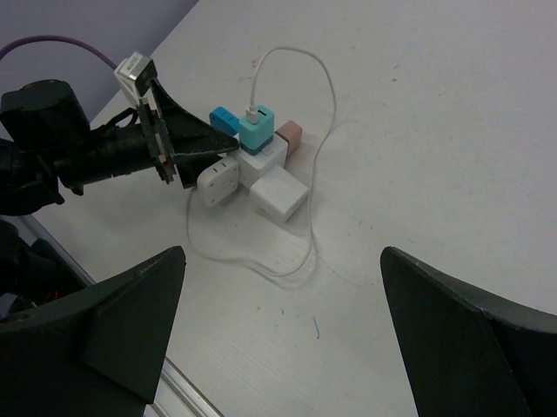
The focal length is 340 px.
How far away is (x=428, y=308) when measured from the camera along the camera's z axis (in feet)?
0.330

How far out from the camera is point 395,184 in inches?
16.60

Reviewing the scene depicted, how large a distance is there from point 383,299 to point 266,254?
6.06 inches

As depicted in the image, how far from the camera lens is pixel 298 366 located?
14.40 inches

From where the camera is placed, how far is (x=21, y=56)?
2.057 ft

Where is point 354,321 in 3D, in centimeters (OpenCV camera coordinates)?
(7.4, 11.6, 36.6)

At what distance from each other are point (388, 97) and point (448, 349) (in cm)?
45.6

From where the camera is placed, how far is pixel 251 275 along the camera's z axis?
1.424ft

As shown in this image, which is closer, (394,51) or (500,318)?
(500,318)

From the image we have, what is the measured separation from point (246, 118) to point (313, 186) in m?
0.132

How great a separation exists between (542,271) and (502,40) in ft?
1.069

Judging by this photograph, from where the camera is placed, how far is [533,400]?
6.2 cm

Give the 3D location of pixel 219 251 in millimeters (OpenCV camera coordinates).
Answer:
(-89, 51, 466)

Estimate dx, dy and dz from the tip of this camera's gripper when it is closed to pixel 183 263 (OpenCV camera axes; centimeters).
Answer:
(-4.4, 0.4, 0.2)

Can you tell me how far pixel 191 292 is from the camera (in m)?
0.453

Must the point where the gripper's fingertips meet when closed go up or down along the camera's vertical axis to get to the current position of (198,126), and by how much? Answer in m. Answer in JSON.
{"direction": "up", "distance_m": 0.120}

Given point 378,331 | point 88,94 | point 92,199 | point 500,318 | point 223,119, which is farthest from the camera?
point 88,94

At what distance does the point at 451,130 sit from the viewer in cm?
42.8

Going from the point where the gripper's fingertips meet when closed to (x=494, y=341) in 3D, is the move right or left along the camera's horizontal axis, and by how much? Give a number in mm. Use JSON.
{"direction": "right", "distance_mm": 44}

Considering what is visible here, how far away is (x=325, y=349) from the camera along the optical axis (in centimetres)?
36.4

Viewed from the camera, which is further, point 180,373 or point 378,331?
point 180,373

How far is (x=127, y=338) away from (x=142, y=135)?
1.042ft

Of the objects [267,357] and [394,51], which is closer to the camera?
[267,357]

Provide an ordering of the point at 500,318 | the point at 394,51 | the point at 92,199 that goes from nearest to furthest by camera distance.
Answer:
the point at 500,318 < the point at 394,51 < the point at 92,199

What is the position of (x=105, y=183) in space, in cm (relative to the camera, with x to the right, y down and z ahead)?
(-32.7, -5.5, 61.8)

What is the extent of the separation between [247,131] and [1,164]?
25.9 cm

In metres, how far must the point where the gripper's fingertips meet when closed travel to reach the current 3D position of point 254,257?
0.299
